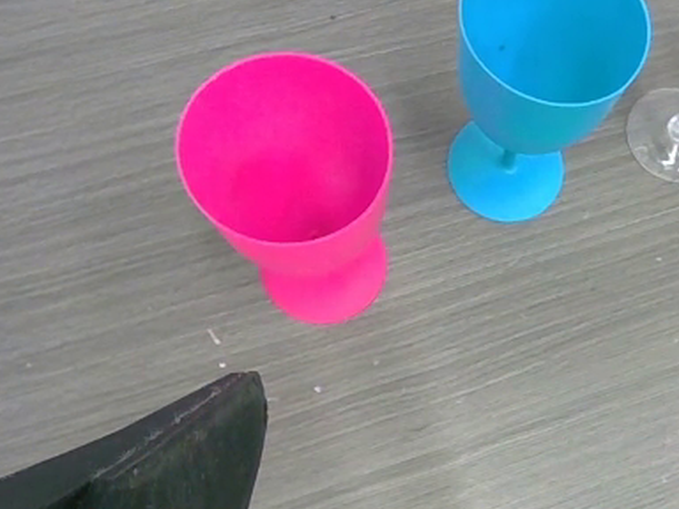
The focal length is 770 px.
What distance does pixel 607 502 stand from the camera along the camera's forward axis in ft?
1.359

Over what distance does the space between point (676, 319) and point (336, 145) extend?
237 millimetres

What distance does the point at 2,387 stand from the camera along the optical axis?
0.462 m

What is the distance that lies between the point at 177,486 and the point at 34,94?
45.1 cm

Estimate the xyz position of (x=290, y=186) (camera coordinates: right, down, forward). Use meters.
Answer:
(-0.022, -0.034, 0.406)

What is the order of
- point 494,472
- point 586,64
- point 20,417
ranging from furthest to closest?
point 20,417
point 494,472
point 586,64

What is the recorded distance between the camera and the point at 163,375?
457 mm

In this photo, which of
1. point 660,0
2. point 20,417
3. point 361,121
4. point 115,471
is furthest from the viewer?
point 660,0

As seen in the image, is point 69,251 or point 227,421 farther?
point 69,251

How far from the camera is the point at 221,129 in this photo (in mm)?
351

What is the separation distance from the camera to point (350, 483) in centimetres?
43.0

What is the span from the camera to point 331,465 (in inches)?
17.09

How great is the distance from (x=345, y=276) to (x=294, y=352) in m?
0.053

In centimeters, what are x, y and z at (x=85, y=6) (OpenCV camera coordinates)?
(-15.5, -15.6, 53.4)

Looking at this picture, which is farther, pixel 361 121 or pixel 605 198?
pixel 605 198

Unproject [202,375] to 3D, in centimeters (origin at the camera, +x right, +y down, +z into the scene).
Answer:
(-7.5, 7.0, 45.6)

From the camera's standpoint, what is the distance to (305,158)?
1.292 ft

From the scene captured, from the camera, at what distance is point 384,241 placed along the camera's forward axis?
1.549 ft

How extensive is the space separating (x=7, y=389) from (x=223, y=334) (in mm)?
118

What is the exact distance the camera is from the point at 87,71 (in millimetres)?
520

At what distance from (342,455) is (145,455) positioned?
342 mm

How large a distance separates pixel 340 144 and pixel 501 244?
14.3 centimetres

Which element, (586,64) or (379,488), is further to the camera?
(379,488)
